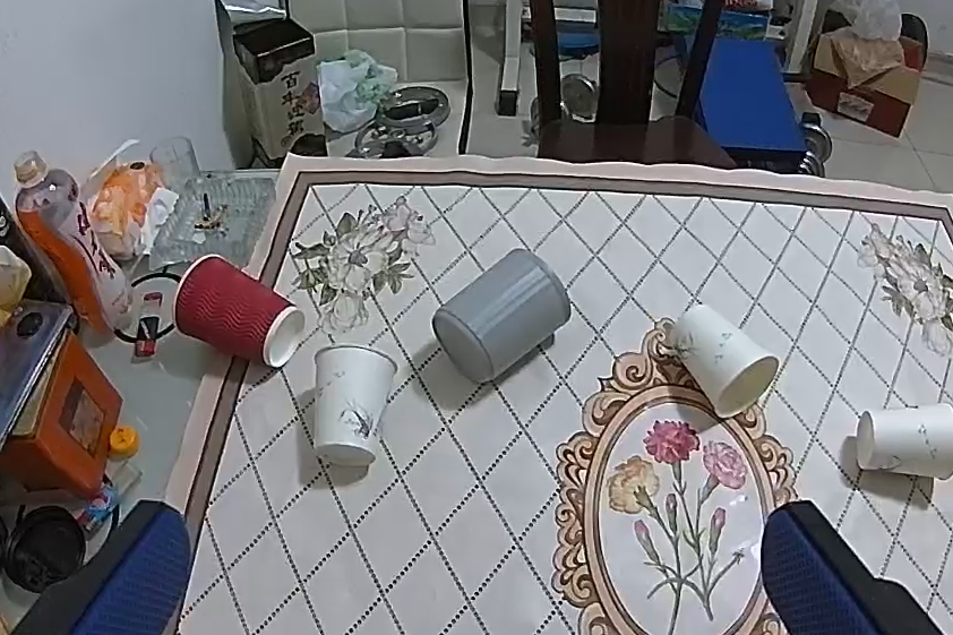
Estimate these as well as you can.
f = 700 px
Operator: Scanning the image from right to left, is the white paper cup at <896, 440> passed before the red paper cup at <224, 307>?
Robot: yes
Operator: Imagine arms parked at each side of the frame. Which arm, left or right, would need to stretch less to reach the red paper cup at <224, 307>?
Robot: left
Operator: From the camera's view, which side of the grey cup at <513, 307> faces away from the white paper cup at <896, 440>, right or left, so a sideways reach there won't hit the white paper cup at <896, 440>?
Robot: left
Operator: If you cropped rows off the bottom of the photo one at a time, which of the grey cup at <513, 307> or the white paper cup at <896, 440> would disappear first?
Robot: the white paper cup
